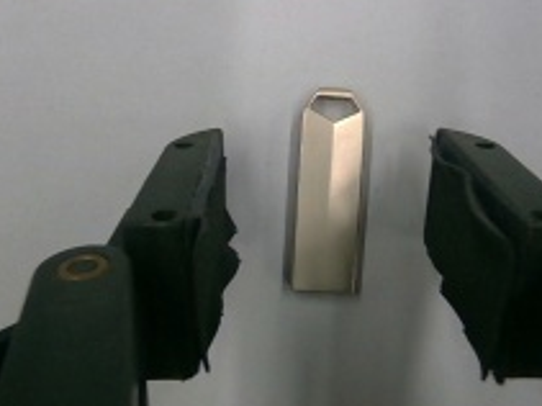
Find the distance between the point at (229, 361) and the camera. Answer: Roughly 10.9 cm from the viewpoint.
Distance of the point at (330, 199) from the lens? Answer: Maybe 10.7 cm.
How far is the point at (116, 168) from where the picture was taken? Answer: 10.9 cm from the camera.
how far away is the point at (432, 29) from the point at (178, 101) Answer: About 5.2 cm.
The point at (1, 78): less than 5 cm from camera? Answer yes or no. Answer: no
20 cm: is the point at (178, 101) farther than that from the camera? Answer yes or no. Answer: no
